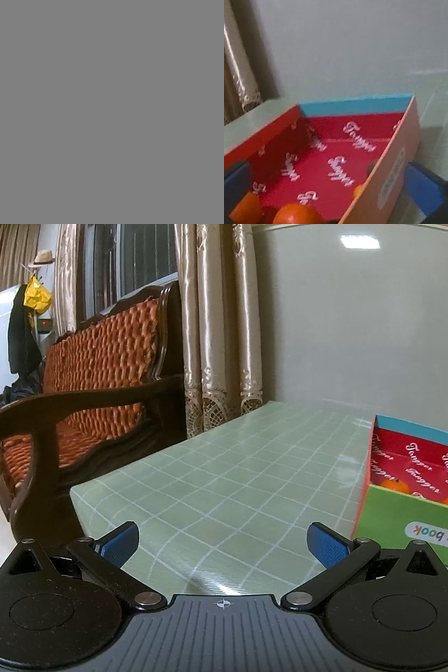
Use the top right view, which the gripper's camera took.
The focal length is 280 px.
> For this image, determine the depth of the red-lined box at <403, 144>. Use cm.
26.3 centimetres
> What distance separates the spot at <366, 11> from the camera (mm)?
550 millimetres
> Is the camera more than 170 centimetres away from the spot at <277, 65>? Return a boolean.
false
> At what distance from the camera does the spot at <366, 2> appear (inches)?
21.3 inches
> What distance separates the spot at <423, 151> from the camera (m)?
0.312 metres
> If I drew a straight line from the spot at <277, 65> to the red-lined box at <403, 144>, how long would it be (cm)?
54.6 centimetres
